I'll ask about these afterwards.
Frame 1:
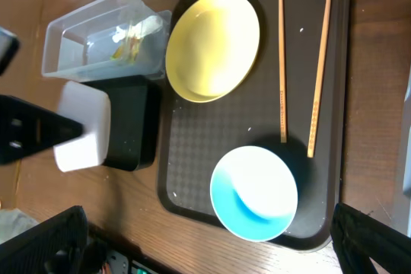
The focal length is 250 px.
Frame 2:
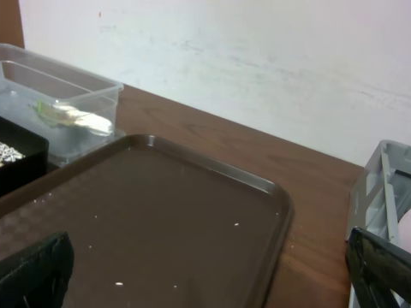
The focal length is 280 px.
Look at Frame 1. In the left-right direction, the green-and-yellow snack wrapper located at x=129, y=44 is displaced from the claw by 129 mm left.
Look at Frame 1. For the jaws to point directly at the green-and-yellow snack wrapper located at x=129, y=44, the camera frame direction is up.
